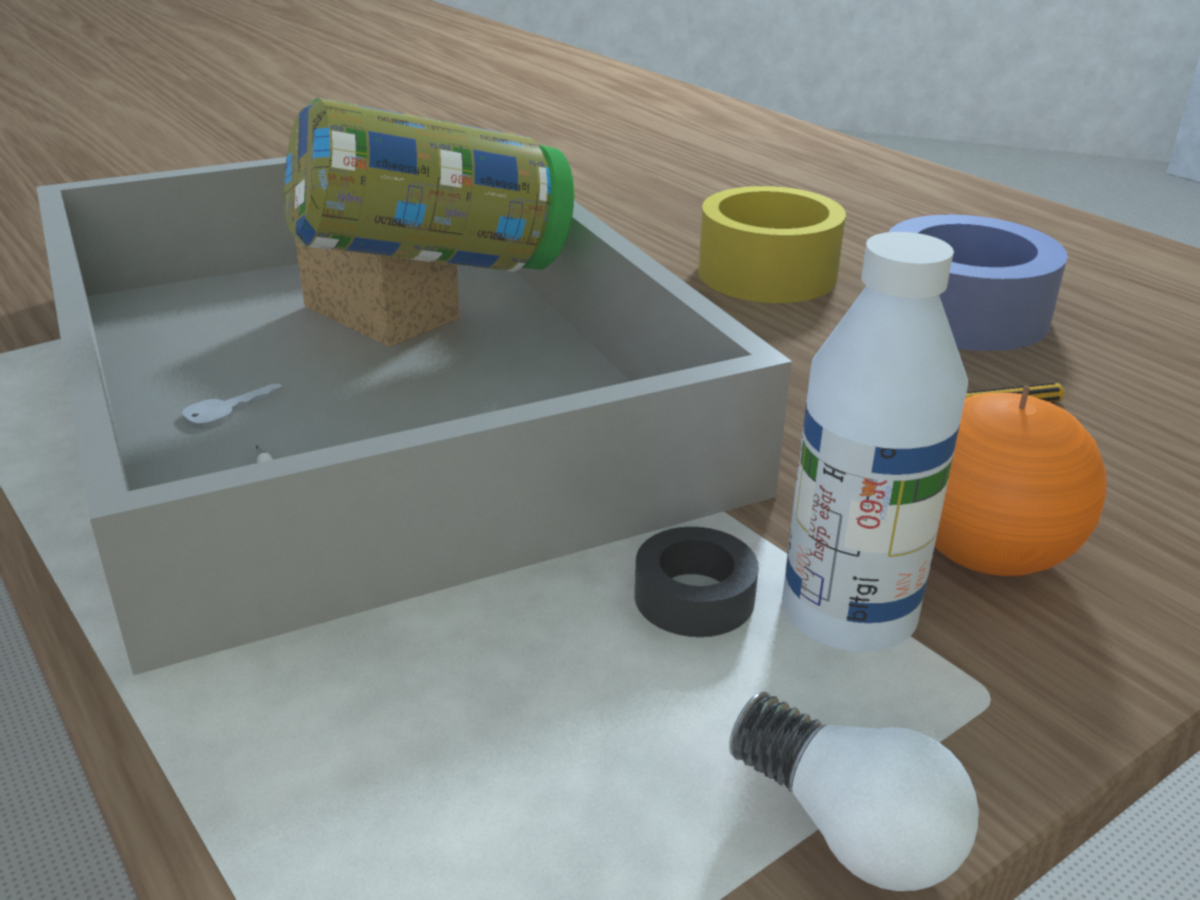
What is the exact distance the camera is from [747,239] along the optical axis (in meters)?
0.732

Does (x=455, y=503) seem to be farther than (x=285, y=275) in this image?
No

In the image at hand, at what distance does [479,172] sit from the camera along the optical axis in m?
0.603

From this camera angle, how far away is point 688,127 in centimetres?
110.8

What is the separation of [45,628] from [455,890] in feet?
0.726

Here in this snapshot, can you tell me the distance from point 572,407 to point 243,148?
693 mm

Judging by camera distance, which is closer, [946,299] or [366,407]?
[366,407]

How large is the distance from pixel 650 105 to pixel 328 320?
0.590 m

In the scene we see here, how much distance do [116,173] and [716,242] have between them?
0.549m

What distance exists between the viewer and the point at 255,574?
0.441 meters

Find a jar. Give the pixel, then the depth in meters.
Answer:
(424, 189), 0.589 meters

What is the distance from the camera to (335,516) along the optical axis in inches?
17.48

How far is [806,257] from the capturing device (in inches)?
28.97

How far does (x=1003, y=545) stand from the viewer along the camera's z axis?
1.518ft

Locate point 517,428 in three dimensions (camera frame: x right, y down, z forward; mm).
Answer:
(-34, -9, 462)

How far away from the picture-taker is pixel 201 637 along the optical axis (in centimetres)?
44.4

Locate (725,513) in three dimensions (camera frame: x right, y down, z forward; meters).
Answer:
(0.061, 0.031, 0.538)

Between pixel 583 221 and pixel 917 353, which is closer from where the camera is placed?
pixel 917 353
